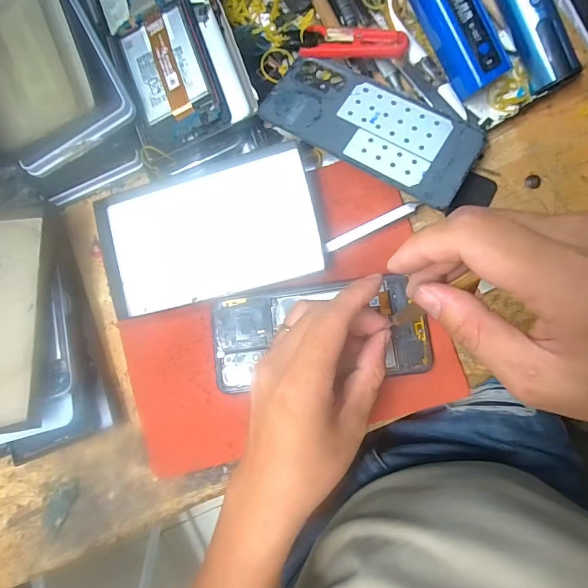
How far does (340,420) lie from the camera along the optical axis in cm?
23.3

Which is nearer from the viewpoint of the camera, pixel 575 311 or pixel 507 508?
pixel 575 311

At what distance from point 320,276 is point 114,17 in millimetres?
271

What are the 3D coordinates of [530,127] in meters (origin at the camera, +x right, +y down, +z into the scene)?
(0.181, -0.128, 0.308)

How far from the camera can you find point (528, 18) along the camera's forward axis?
0.277m

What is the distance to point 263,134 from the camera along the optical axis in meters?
0.330

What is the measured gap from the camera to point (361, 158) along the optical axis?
0.294m

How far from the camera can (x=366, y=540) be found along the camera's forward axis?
324 mm

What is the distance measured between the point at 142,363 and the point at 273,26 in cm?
30.1

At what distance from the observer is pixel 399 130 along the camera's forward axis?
0.298 m

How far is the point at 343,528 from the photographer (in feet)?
1.184

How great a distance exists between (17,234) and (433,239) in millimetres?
323

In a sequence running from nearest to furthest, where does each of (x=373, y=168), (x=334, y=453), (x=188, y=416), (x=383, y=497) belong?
(x=334, y=453) < (x=373, y=168) < (x=188, y=416) < (x=383, y=497)

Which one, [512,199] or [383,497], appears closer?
[512,199]

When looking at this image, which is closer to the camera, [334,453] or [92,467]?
[334,453]

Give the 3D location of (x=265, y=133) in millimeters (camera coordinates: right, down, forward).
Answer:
(-23, -132, 329)

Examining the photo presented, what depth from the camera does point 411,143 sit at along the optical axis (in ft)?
0.968

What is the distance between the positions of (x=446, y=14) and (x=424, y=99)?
5.4cm

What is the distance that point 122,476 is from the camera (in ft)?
1.084

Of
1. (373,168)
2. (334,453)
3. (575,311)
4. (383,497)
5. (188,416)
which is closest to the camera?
(575,311)

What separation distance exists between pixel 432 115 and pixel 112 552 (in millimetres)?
1220

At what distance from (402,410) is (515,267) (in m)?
0.181

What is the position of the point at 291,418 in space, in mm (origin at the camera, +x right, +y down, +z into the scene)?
(-1, 67, 215)
